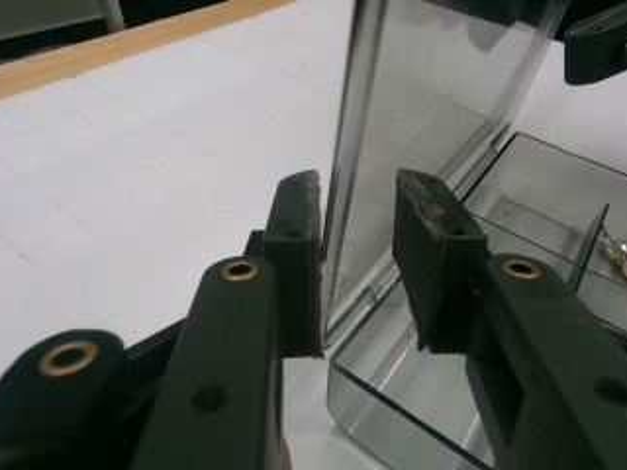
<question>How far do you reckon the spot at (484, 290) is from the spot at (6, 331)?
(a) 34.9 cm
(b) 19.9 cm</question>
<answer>(b)</answer>
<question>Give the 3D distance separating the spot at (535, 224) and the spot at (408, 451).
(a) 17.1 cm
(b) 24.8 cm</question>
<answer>(a)</answer>
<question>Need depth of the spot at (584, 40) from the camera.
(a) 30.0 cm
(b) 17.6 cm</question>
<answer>(b)</answer>
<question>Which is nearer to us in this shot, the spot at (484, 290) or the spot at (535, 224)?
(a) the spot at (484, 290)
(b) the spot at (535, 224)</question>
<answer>(a)</answer>
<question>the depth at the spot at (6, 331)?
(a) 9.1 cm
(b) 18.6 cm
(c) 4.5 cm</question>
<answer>(b)</answer>
